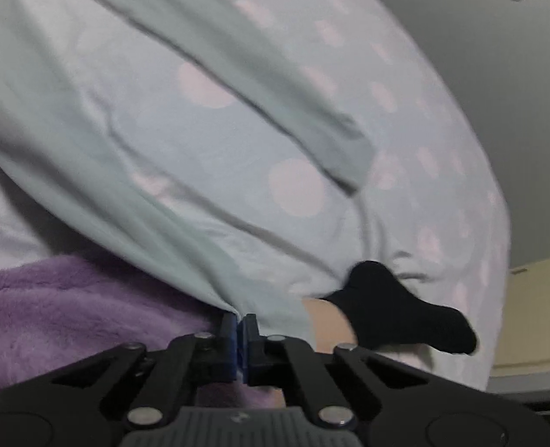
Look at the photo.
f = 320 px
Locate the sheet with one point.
[421, 160]
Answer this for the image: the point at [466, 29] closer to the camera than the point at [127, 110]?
No
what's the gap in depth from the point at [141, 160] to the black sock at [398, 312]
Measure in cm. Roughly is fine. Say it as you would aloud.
Ten centimetres
